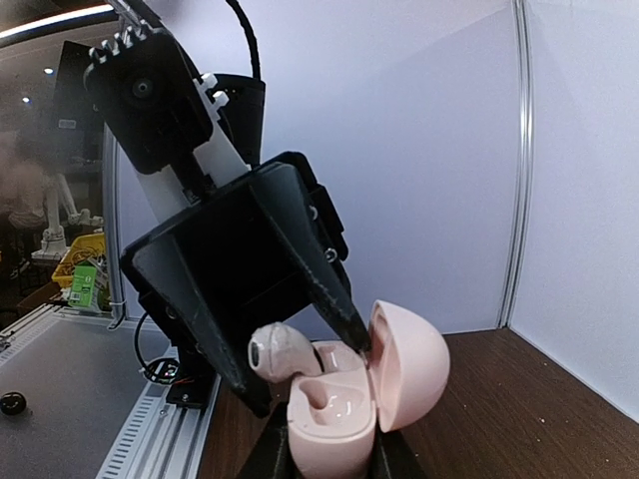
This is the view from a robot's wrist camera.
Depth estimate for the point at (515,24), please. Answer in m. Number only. 0.712
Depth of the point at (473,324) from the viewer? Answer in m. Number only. 0.846
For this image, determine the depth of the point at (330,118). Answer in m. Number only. 0.706
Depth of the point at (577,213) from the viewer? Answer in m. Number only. 0.601
